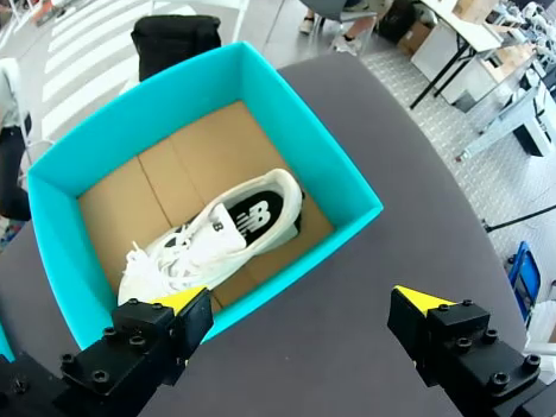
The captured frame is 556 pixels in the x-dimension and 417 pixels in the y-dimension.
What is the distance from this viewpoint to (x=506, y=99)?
1.877 meters

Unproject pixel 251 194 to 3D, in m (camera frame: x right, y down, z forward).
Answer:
(-0.034, -0.018, 0.317)

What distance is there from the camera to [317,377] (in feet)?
1.062

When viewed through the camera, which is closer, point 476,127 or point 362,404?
point 362,404

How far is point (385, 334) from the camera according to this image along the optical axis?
0.352 metres

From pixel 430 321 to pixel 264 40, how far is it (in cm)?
190.9

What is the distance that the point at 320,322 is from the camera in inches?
13.73

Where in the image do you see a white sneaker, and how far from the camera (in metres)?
[220,234], 0.256 metres

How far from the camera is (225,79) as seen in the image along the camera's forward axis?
0.349 meters

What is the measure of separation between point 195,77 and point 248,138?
138mm

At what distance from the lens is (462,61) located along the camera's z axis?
1205 mm

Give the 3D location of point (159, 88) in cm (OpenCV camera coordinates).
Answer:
(-16.4, -15.9, 28.5)

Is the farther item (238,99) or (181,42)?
(181,42)

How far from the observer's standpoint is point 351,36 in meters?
1.410

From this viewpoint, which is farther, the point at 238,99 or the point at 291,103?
the point at 238,99

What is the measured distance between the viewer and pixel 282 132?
357mm

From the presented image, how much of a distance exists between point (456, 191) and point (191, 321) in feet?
1.828

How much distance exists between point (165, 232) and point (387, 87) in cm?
176.9
